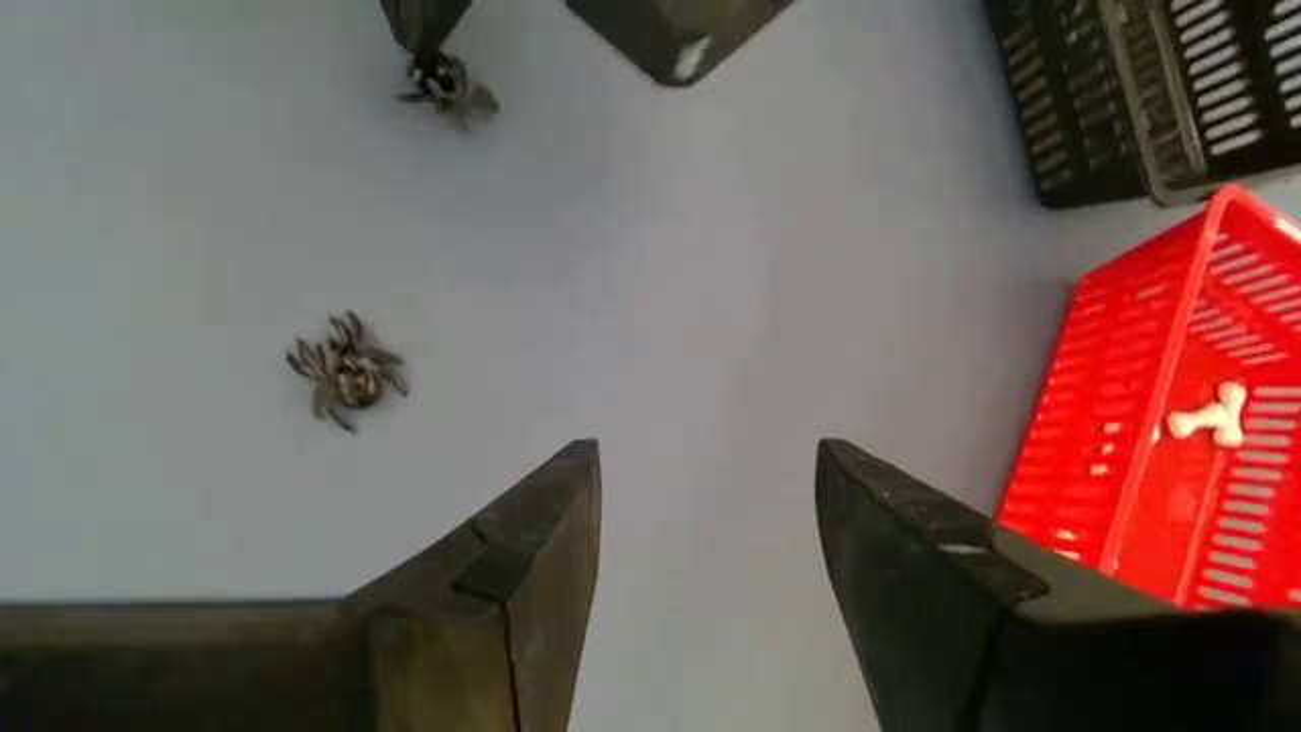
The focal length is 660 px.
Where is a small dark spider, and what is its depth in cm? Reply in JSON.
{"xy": [350, 367], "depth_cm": 19.0}
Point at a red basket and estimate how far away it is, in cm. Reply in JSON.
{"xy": [1167, 509], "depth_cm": 25.0}
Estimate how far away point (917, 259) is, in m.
0.239
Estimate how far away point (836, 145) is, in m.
0.236
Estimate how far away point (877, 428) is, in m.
0.228
